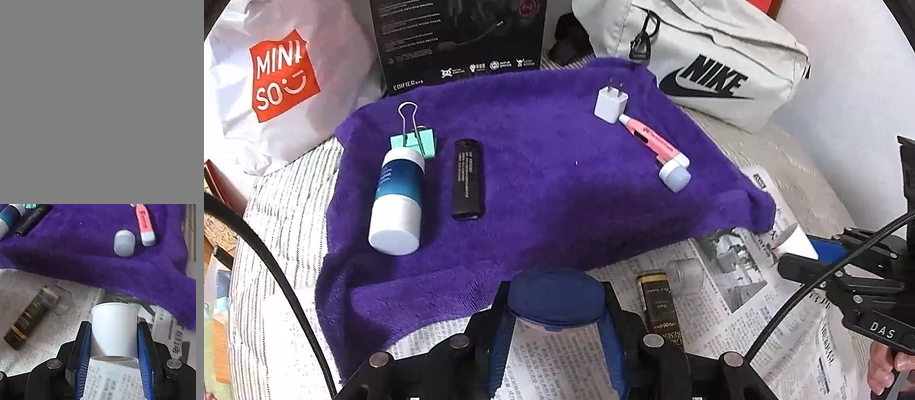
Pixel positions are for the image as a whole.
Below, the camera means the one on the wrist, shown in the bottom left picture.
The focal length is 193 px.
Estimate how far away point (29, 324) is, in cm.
18.0
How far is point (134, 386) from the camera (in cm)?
14.0
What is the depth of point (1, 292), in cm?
22.4
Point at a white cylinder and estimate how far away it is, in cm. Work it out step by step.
Pixel: (115, 328)
Edge pixels: (113, 360), (114, 302)
Span in pixels = √((114 − 113)² + (360 − 302)²) = 58 px
Physical span ≈ 3.2 cm
Distance from the camera = focal length × physical span / span in pixels = 193 × 3.2 / 58 = 10.6 cm
